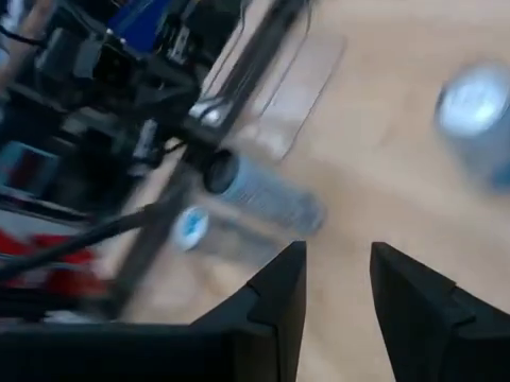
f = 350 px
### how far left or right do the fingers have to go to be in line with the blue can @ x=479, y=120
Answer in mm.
right by 112 mm

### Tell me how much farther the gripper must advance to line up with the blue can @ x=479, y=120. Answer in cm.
about 15.2 cm

